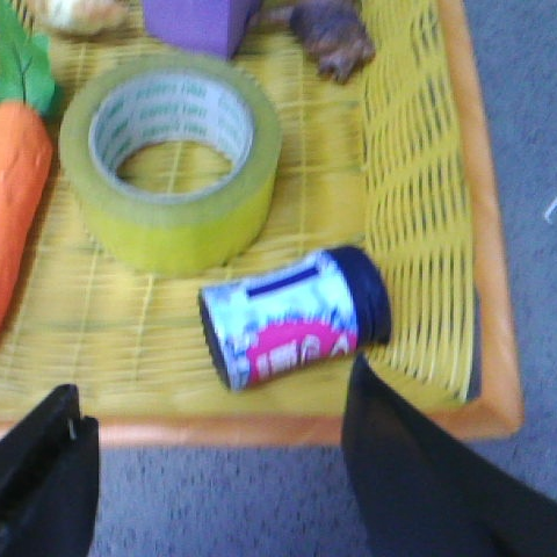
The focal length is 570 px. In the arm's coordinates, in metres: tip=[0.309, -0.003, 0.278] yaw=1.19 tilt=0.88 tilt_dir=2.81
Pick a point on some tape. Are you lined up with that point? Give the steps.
Tape: pixel (166, 98)
Spot straight below the gripper: (243, 517)
Offset right in the picture ≈ -0.032 m
Offset up in the picture ≈ 0.209 m
Picture right, in the arm's axes = (cos(yaw), sin(yaw)) = (cos(1.19), sin(1.19)) = (0.372, 0.928)
Picture up, in the arm's axes = (-sin(yaw), cos(yaw)) = (-0.928, 0.372)
Move = offset right * picture right + offset up * picture up = -0.032 * (0.372, 0.928) + 0.209 * (-0.928, 0.372) = (-0.206, 0.048) m
Target = tip + move = (0.309, -0.003) + (-0.206, 0.048) = (0.103, 0.045) m
Length of the move = sqrt((-0.206)^2 + 0.048^2) = 0.212 m
Lined up (within 0.02 m)? 0.212 >= 0.02, so no
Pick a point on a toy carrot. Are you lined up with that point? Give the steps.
Toy carrot: pixel (12, 159)
Spot straight below the gripper: (243, 517)
Offset right in the picture ≈ -0.114 m
Offset up in the picture ≈ 0.171 m
Picture right, in the arm's axes = (cos(yaw), sin(yaw)) = (cos(1.19), sin(1.19)) = (0.372, 0.928)
Picture up, in the arm's axes = (-sin(yaw), cos(yaw)) = (-0.928, 0.372)
Move = offset right * picture right + offset up * picture up = -0.114 * (0.372, 0.928) + 0.171 * (-0.928, 0.372) = (-0.201, -0.042) m
Target = tip + move = (0.309, -0.003) + (-0.201, -0.042) = (0.108, -0.045) m
Length of the move = sqrt((-0.201)^2 + (-0.042)^2) = 0.205 m
Lined up (within 0.02 m)? 0.205 >= 0.02, so no
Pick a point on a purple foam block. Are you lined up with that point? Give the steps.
Purple foam block: pixel (197, 26)
Spot straight below the gripper: (243, 517)
Offset right in the picture ≈ -0.014 m
Offset up in the picture ≈ 0.267 m
Picture right, in the arm's axes = (cos(yaw), sin(yaw)) = (cos(1.19), sin(1.19)) = (0.372, 0.928)
Picture up, in the arm's axes = (-sin(yaw), cos(yaw)) = (-0.928, 0.372)
Move = offset right * picture right + offset up * picture up = -0.014 * (0.372, 0.928) + 0.267 * (-0.928, 0.372) = (-0.253, 0.086) m
Target = tip + move = (0.309, -0.003) + (-0.253, 0.086) = (0.056, 0.083) m
Length of the move = sqrt((-0.253)^2 + 0.086^2) = 0.267 m
Lined up (within 0.02 m)? 0.267 >= 0.02, so no
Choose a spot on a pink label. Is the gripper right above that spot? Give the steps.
Pink label: pixel (287, 345)
Spot straight below the gripper: (243, 517)
Offset right in the picture ≈ 0.022 m
Offset up in the picture ≈ 0.061 m
Picture right, in the arm's axes = (cos(yaw), sin(yaw)) = (cos(1.19), sin(1.19)) = (0.372, 0.928)
Picture up, in the arm's axes = (-sin(yaw), cos(yaw)) = (-0.928, 0.372)
Move = offset right * picture right + offset up * picture up = 0.022 * (0.372, 0.928) + 0.061 * (-0.928, 0.372) = (-0.048, 0.043) m
Target = tip + move = (0.309, -0.003) + (-0.048, 0.043) = (0.261, 0.040) m
Length of the move = sqrt((-0.048)^2 + 0.043^2) = 0.064 m
Lined up (within 0.02 m)? 0.064 >= 0.02, so no
